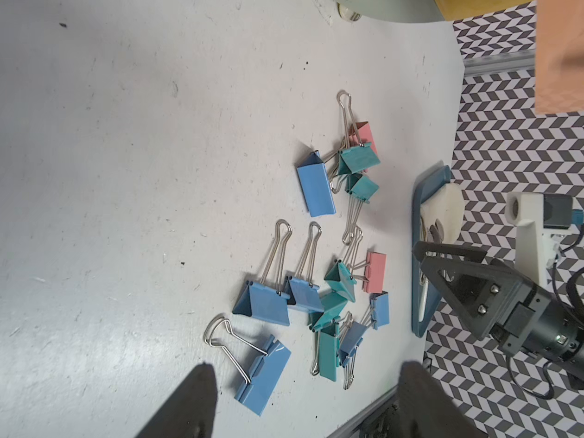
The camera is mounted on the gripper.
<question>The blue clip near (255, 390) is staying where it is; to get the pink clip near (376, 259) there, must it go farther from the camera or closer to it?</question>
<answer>closer</answer>
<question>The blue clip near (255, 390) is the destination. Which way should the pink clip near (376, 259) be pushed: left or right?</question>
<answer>left</answer>
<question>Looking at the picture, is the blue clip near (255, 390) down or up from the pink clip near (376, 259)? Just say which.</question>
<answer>down</answer>
